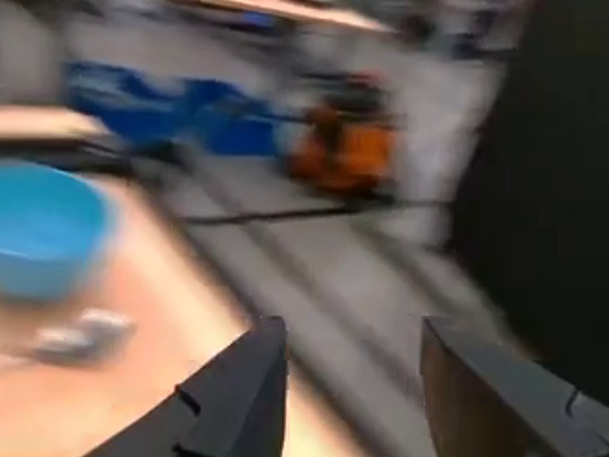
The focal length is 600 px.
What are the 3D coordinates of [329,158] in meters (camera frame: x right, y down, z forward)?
(0.115, -0.325, 2.824)

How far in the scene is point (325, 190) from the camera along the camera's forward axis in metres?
2.993

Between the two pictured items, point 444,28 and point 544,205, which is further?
point 444,28

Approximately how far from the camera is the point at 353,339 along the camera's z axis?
6.720 feet

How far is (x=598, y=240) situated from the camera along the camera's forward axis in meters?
2.070

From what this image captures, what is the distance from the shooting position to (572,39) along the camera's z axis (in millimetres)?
2211

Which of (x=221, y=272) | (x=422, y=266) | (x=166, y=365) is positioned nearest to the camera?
(x=166, y=365)

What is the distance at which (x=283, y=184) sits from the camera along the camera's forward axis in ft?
9.677

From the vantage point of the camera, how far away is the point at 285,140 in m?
3.192

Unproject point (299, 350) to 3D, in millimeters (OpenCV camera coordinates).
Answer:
(-5, 111, 547)

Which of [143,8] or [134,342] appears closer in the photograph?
[134,342]

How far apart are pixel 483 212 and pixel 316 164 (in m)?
0.811

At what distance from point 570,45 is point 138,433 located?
2.473 meters

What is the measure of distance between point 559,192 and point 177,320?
2.002 metres

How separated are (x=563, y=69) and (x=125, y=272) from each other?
6.919 feet

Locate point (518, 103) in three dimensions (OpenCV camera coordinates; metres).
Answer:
(0.864, -0.506, 2.442)

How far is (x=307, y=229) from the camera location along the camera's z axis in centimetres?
262.8

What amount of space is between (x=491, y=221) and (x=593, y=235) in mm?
505

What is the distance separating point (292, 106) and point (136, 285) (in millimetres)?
2967

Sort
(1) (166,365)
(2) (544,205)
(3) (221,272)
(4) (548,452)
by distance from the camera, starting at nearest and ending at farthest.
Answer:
(4) (548,452) → (1) (166,365) → (3) (221,272) → (2) (544,205)

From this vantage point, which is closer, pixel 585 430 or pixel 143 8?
pixel 585 430

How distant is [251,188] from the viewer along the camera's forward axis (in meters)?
2.800

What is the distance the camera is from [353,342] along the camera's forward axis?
6.653ft
